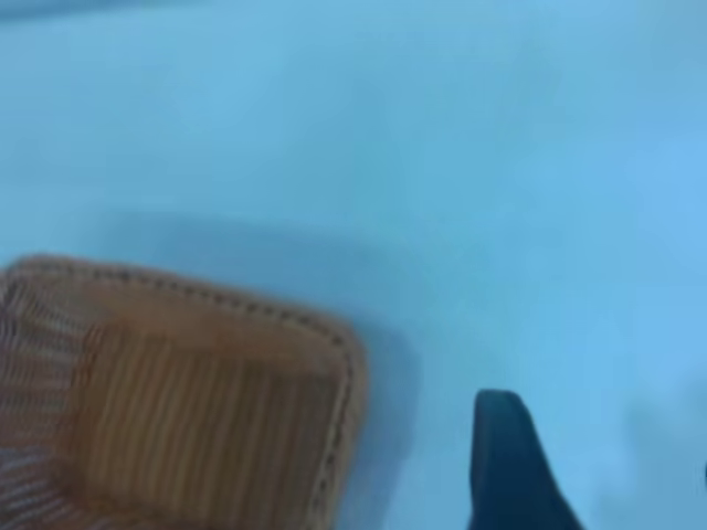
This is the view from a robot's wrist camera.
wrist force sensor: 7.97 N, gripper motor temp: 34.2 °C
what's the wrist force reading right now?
7.97 N

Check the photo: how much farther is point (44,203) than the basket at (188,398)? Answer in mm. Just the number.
113

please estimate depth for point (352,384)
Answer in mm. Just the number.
381

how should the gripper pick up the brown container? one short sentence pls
Pinch it gently by the rim and keep it level as you lift.

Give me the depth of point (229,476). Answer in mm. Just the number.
470

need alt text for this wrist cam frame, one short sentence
Blurry close-up of a brown woven basket on a light blue surface, with a dark gripper finger at the bottom edge.

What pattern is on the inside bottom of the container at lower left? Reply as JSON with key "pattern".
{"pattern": "parallel stripes"}

